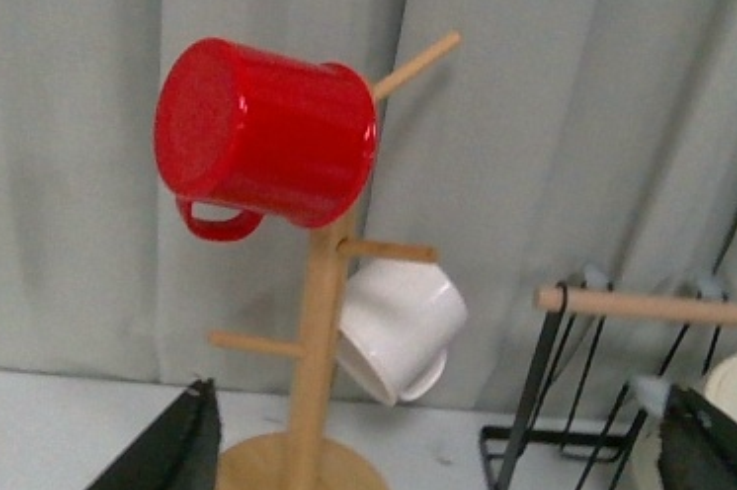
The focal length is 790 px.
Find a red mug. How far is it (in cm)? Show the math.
Pixel: (263, 131)
Edges: (155, 126), (368, 171)
Size in the image = √((368 - 155)² + (171 - 126)²) = 218 px
Physical size ≈ 8.9 cm
Distance = focal length · physical size / size in the image = 790 · 8.9 / 218 = 32.3 cm
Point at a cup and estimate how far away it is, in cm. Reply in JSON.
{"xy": [404, 313], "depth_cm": 42.7}
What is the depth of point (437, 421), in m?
0.580
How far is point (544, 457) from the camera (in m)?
0.559
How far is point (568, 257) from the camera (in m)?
0.506
